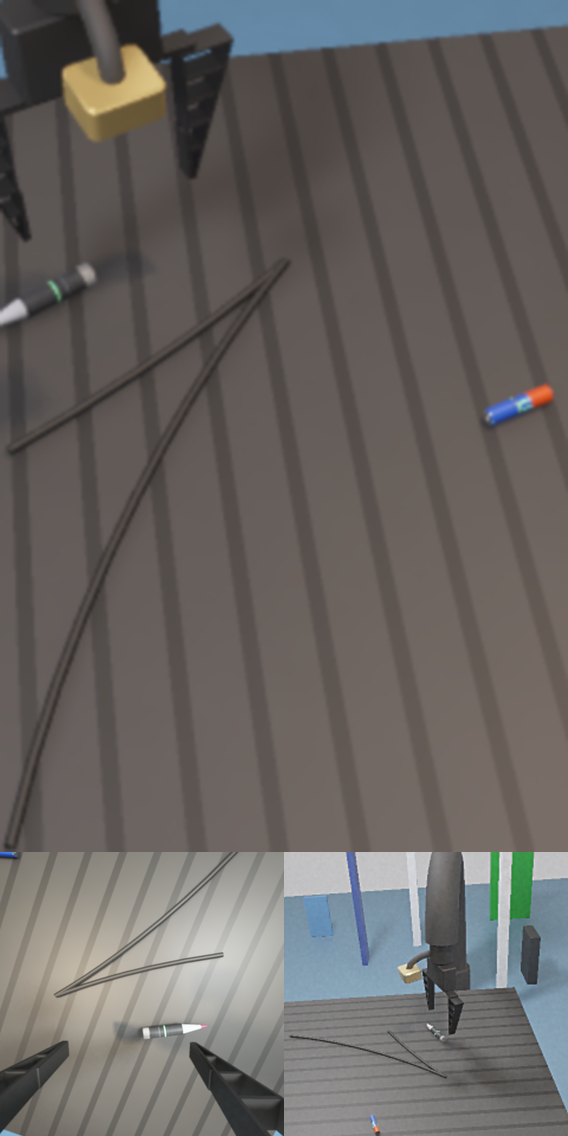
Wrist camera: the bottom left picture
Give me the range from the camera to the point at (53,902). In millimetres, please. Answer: The depth is 184 mm.
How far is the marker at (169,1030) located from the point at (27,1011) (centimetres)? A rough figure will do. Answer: Roughly 20 cm in a straight line.
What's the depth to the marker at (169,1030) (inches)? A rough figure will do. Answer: 7 in from the camera.
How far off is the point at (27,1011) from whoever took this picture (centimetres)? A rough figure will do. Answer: Around 20 cm.
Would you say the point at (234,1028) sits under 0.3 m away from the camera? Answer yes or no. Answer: Yes
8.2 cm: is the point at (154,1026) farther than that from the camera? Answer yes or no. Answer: Yes
